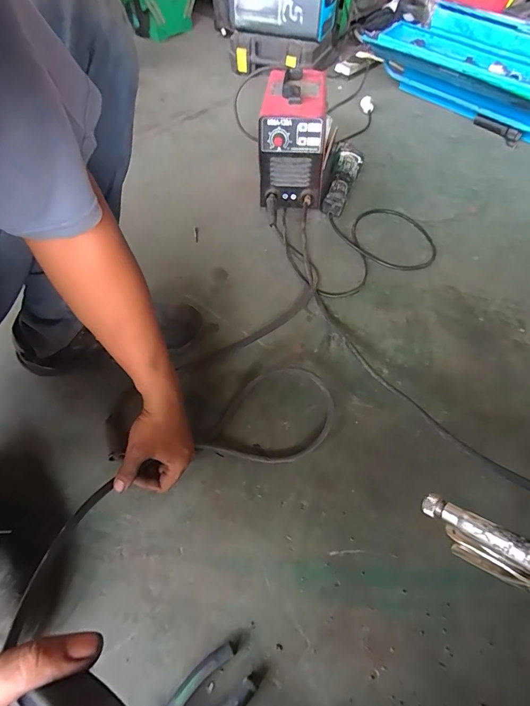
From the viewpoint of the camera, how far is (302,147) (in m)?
0.784

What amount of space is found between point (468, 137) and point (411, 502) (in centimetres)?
110.7

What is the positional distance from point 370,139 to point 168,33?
1.197 metres

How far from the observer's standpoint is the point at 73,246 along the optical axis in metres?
0.344

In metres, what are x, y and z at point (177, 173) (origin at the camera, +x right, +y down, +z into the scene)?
(-0.232, -0.476, 1.020)

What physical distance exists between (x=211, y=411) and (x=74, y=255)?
322 millimetres

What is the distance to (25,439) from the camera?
0.573m

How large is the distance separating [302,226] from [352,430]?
0.465m

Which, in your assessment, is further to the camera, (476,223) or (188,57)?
(188,57)

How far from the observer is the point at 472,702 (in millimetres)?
396

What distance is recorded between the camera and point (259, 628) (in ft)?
1.421

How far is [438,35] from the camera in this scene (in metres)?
1.145

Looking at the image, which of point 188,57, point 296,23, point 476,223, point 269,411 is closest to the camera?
point 269,411

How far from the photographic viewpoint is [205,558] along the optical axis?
476 millimetres

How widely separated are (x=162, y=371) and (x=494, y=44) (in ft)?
4.315

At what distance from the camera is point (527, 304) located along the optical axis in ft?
2.387

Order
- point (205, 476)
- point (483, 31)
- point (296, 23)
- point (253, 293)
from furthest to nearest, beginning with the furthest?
point (296, 23), point (483, 31), point (253, 293), point (205, 476)

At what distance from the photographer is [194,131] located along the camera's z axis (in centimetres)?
113.6

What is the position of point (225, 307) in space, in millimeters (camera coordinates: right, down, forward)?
(-75, -86, 725)

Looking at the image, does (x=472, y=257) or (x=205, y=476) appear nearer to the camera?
(x=205, y=476)

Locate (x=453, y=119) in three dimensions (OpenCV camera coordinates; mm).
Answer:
(581, -720, 1181)

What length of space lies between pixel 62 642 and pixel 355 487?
39.9 cm

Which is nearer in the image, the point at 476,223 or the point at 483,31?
the point at 476,223
